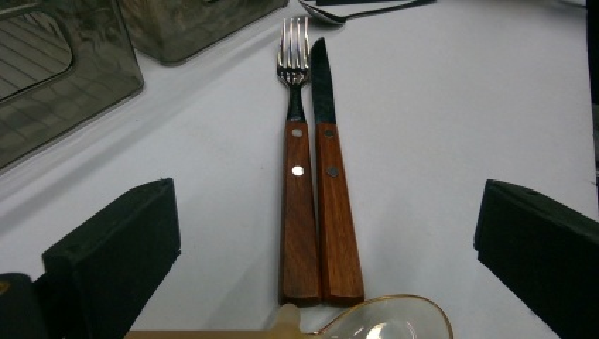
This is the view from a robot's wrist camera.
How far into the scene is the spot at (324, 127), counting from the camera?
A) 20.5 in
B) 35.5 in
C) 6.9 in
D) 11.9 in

C

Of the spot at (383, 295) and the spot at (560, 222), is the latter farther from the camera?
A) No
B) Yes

A

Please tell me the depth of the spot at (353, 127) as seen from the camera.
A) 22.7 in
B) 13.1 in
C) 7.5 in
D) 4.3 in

C

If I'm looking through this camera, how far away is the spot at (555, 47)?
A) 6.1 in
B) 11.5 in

B

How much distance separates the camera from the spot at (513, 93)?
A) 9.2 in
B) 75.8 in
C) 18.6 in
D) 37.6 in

A

